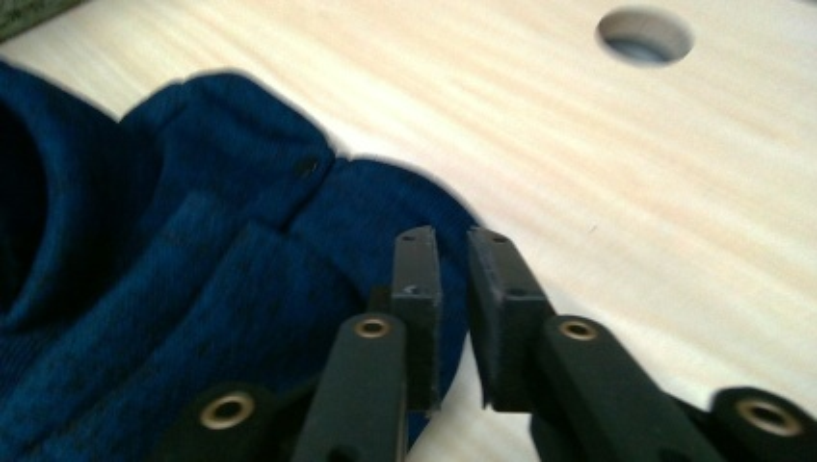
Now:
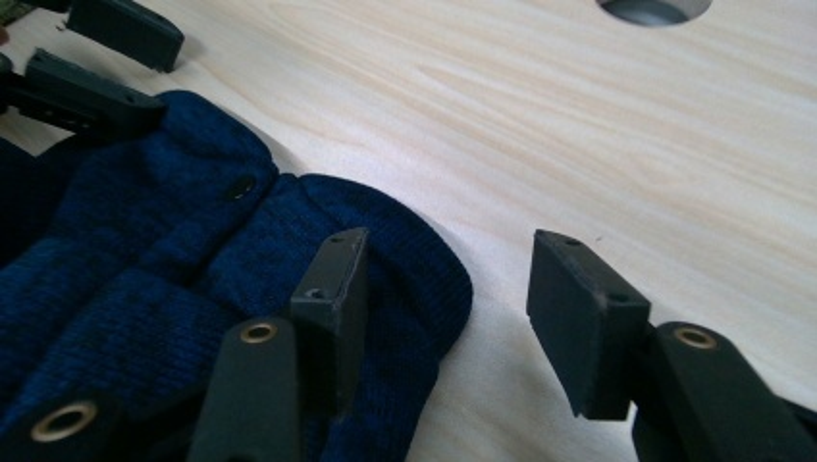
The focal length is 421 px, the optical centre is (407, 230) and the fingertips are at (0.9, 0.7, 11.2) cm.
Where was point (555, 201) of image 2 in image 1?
[561, 196]
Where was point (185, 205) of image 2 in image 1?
[266, 176]
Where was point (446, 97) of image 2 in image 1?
[473, 106]
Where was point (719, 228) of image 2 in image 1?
[684, 228]
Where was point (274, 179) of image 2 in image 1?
[333, 161]
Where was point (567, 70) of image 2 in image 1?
[573, 93]
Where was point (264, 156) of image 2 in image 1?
[323, 143]
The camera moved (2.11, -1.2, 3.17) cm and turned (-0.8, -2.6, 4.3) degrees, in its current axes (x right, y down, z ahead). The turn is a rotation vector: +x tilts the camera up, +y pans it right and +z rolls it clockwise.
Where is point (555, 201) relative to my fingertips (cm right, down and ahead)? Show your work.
In image 1: (561, 196)
Lens distortion: small
Without the rotation = (561, 196) rotated by (0.8, 2.6, -4.3) degrees = (580, 177)
Parallax in x = 580 - 555 = 25 px
Pixels from centre = 580 - 407 = 173 px
Depth = (focal length * move right - pixels from centre * move ahead) / parallax = (421 * 2.11 - 173 * 3.17) / 25 = (888.31 - 548.41) / 25 = 339.9 / 25 = 13.6 cm
Right of the camera = (x - centre x) * depth / focal length = (555 - 407) * 13.6 / 421 = 4.8 cm
Down from the camera = (y - centre y) * depth / focal length = (201 - 230) * 13.6 / 421 = -0.9 cm
Offset = (right, down, depth) - fingertips = (4.8, -0.9, 13.6) - (0.9, 0.7, 11.2) = (3.9, -1.6, 2.4) cm
Between the fingers? no
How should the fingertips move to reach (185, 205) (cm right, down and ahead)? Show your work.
In image 1: (266, 176)
Lens distortion: small
Without the rotation = (266, 176) rotated by (0.8, 2.6, -4.3) degrees = (283, 181)
Parallax in x = 283 - 185 = 98 px
Pixels from centre = 283 - 407 = -124 px
Depth = (focal length * move right - pixels from centre * move ahead) / parallax = (421 * 2.11 - (-124) * 3.17) / 98 = (888.31 - (-393.08)) / 98 = 1281.39 / 98 = 13.1 cm
Right of the camera = (x - centre x) * depth / focal length = (185 - 407) * 13.1 / 421 = -6.9 cm
Down from the camera = (y - centre y) * depth / focal length = (205 - 230) * 13.1 / 421 = -0.8 cm
Offset = (right, down, depth) - fingertips = (-6.9, -0.8, 13.1) - (0.9, 0.7, 11.2) = (-7.8, -1.5, 1.9) cm
Between the fingers? no
